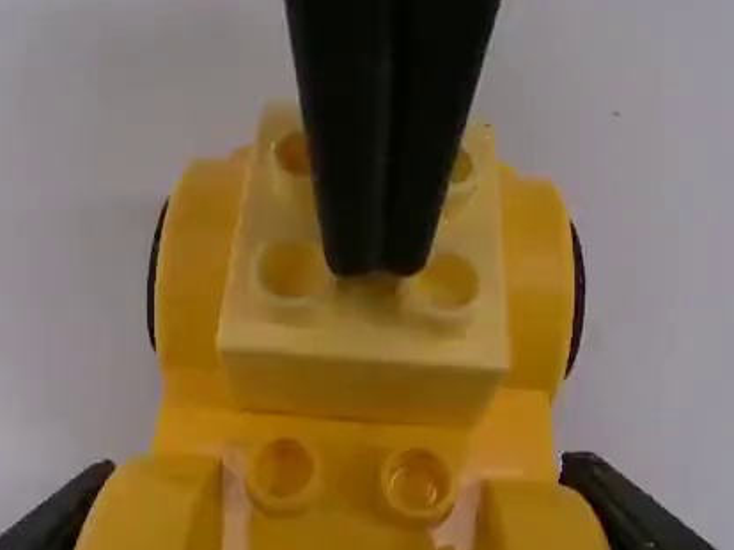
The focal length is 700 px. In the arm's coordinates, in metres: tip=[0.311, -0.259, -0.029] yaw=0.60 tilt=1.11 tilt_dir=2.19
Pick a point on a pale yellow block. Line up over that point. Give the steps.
Pale yellow block: at (366, 364)
Going straight down, the gripper lands at: (343, 495)
Gap right in the image ≈ 0.005 m
Gap up in the image ≈ 0.005 m
Image right, in the arm's axes = (cos(yaw), sin(yaw)) = (cos(0.60), sin(0.60)) = (0.825, 0.565)
Image up, in the arm's axes = (-sin(yaw), cos(yaw)) = (-0.565, 0.825)
Move = gap right × image right + gap up × image up = 0.005 × (0.825, 0.565) + 0.005 × (-0.565, 0.825) = (0.001, 0.007) m
Target = tip + move = (0.311, -0.259) + (0.001, 0.007) = (0.312, -0.252) m
Length of the move = √(0.001² + 0.007²) = 0.007 m
Lined up already (within 0.02 m)? 0.007 < 0.02, so yes
